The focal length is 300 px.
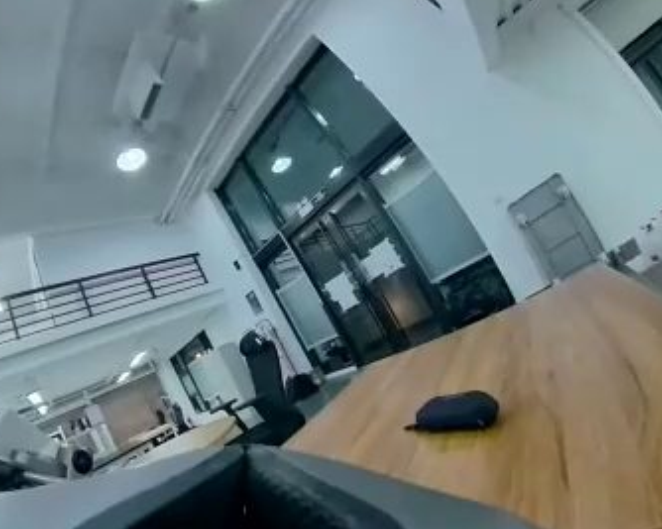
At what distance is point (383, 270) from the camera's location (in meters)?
4.243

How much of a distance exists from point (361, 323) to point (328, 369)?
1.085 metres

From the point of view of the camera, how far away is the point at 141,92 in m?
3.146

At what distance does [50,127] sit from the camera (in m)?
2.671

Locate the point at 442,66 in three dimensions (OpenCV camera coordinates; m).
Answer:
(1.266, -2.084, 3.010)

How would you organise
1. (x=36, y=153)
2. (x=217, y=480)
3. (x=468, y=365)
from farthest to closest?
(x=36, y=153), (x=468, y=365), (x=217, y=480)

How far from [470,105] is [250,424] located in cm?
357.4

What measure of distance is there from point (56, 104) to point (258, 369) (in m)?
4.028

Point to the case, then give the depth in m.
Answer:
[452, 409], 0.485 m

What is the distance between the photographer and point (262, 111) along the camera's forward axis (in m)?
4.339

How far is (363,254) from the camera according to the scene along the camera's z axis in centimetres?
436.3

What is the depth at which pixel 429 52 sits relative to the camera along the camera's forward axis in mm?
3028

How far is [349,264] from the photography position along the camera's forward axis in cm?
447.0

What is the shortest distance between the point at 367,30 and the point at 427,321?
3661 millimetres

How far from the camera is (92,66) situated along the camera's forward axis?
261.3 centimetres

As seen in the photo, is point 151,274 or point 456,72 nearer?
point 456,72

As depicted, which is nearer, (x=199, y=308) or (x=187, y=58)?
(x=187, y=58)

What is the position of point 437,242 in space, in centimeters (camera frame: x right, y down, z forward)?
(132.2, -28.0, 384.0)
